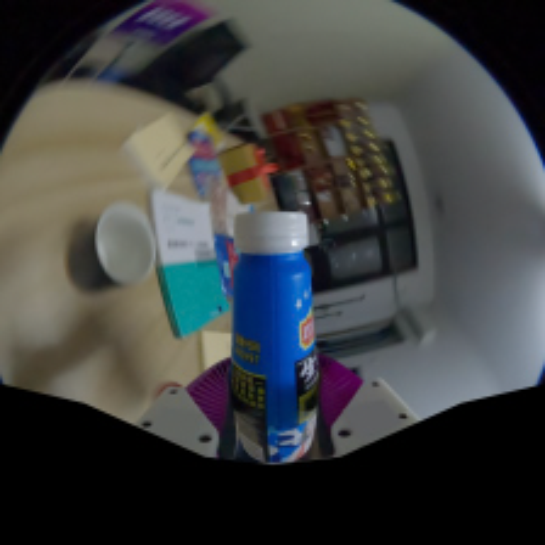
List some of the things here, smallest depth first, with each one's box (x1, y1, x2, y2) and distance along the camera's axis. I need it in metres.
1. white cup: [95, 202, 156, 285]; 0.178 m
2. teal box: [158, 260, 229, 338]; 0.380 m
3. white paper card: [151, 190, 217, 265]; 0.387 m

